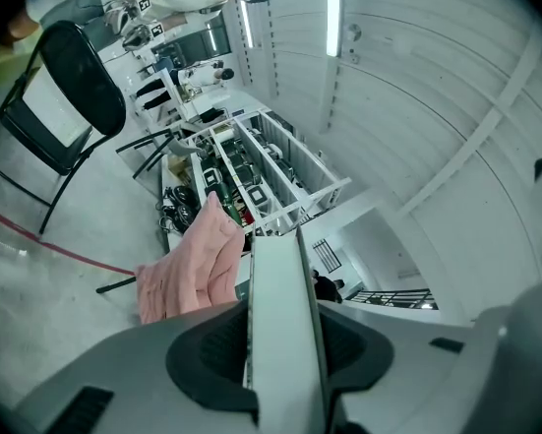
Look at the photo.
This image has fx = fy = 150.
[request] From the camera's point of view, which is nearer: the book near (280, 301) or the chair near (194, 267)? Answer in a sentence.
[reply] The nearer one is the book.
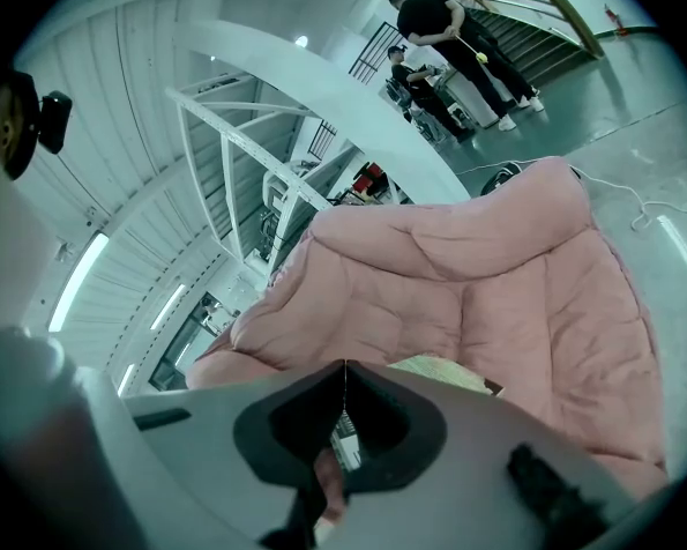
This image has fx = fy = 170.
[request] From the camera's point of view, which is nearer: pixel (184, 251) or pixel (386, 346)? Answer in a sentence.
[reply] The nearer one is pixel (386, 346).
